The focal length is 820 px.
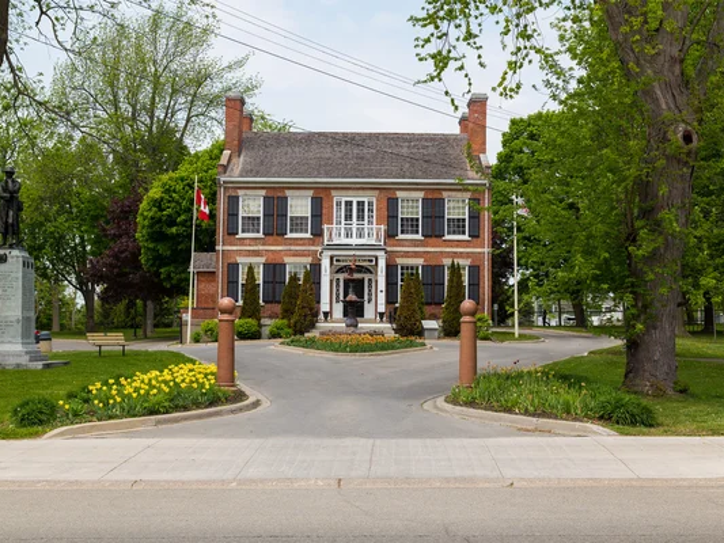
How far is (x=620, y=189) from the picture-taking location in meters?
14.4

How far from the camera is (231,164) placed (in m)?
39.9

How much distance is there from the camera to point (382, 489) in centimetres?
830

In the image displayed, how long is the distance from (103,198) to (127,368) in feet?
114

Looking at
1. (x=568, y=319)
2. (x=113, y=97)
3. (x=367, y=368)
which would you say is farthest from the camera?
(x=568, y=319)

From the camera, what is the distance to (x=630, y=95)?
14.8 meters

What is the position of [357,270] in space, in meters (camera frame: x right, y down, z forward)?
(-0.19, -0.03, 39.00)

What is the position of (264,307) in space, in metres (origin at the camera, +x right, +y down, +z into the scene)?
(-4.63, 1.71, 38.76)

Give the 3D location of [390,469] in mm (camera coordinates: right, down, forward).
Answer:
(320, 2215, 9163)

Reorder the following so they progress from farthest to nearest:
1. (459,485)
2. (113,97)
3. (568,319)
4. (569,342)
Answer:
1. (568,319)
2. (113,97)
3. (569,342)
4. (459,485)

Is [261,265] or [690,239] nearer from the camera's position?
[690,239]

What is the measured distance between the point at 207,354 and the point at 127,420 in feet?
42.3

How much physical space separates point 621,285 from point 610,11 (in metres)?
5.24

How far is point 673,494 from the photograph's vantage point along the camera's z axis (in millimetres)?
7942

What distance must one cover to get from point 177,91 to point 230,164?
1136cm

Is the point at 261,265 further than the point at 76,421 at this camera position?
Yes

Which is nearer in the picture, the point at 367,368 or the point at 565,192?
the point at 565,192

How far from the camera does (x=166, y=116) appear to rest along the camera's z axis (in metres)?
50.1

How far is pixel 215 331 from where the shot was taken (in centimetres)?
3599

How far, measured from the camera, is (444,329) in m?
36.0

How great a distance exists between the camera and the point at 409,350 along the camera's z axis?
85.2 feet

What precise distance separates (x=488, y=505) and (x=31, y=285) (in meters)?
15.8

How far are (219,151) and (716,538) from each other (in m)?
42.2
